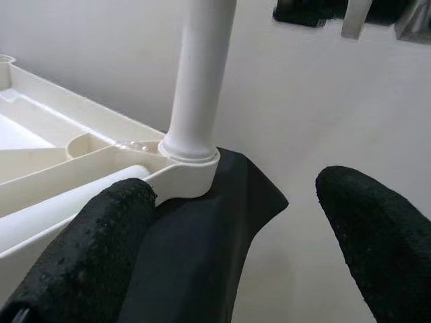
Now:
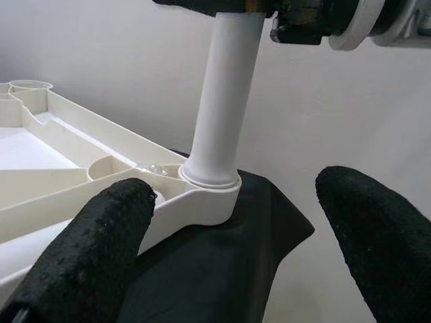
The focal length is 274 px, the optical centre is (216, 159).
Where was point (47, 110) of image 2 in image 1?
[11, 85]
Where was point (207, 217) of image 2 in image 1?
[187, 190]
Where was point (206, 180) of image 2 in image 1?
[185, 154]
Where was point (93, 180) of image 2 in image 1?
[72, 158]
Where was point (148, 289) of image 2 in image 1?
[134, 259]
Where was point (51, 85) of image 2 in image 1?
[13, 59]
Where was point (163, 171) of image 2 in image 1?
[143, 148]
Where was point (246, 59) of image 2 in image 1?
[223, 34]
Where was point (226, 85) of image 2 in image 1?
[203, 60]
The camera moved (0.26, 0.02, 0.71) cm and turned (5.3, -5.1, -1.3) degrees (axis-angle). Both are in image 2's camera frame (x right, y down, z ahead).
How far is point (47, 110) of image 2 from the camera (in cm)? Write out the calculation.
In image 1: (11, 85)
Lens distortion: small
Without the rotation = (11, 85) rotated by (-5.3, 5.1, 1.3) degrees = (52, 111)
Disparity in x = 52 − 47 = 5 px, too small to triangulate
Depth by eye ≈ 36.5 cm
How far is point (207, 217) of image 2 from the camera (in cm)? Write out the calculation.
In image 1: (187, 190)
Lens distortion: small
Without the rotation = (187, 190) rotated by (-5.3, 5.1, 1.3) degrees = (210, 215)
Disparity in x = 210 − 207 = 3 px, too small to triangulate
Depth by eye ≈ 22.3 cm
